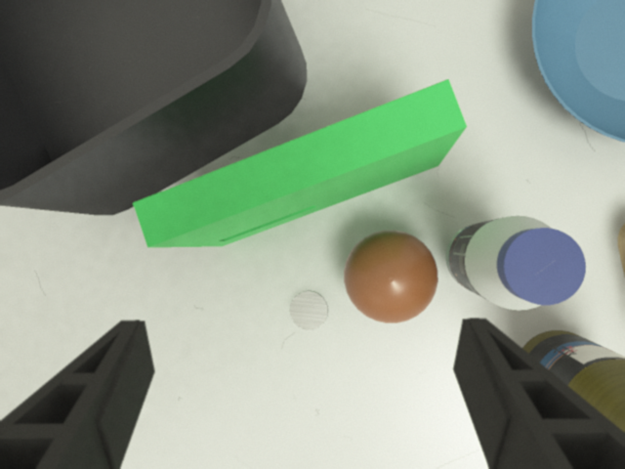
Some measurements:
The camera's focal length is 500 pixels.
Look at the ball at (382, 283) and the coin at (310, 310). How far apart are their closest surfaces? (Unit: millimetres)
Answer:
25
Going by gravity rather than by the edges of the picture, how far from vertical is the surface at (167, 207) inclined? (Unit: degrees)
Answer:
90
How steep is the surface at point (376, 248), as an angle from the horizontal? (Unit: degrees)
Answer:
43
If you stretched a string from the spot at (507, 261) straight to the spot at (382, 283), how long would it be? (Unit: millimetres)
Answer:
86
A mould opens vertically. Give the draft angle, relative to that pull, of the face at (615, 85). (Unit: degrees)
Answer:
90
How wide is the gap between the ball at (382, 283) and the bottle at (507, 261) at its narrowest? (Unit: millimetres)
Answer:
9
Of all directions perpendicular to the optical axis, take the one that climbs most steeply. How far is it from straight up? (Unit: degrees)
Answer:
82
